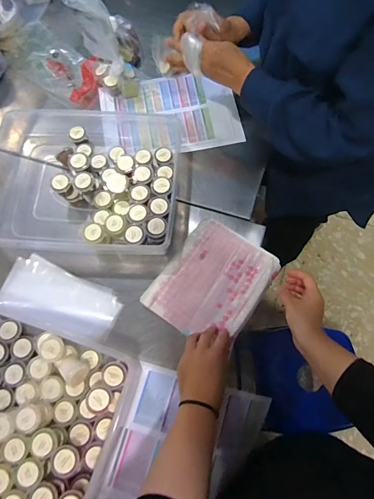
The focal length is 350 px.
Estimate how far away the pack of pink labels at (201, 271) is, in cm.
62.9
